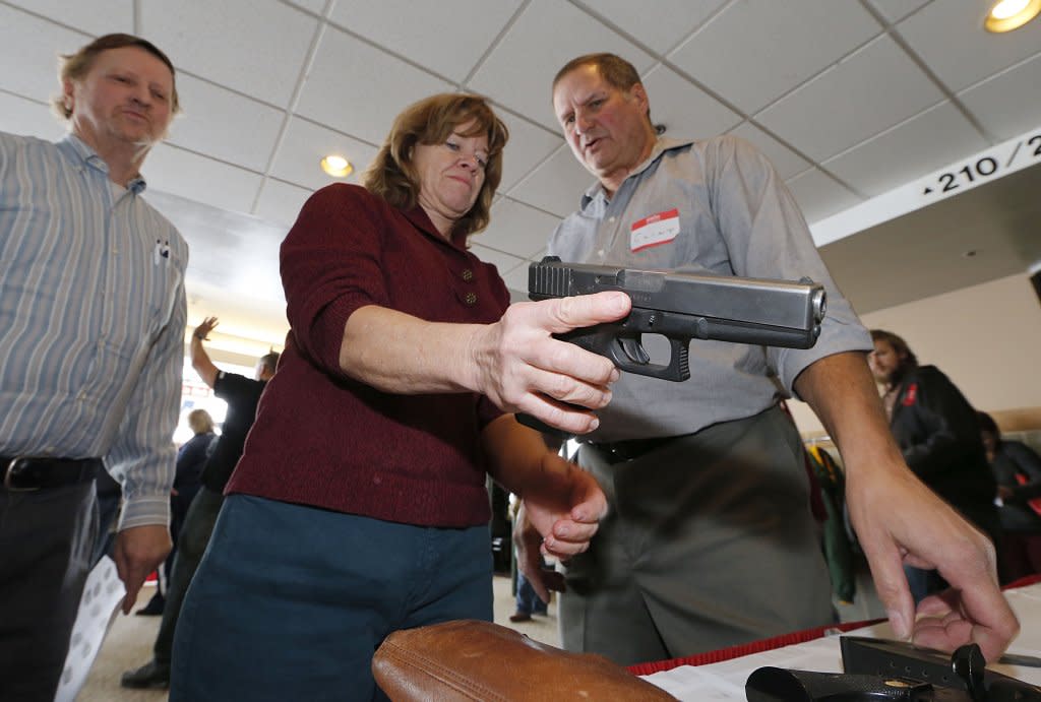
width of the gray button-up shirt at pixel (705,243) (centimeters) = 49.7
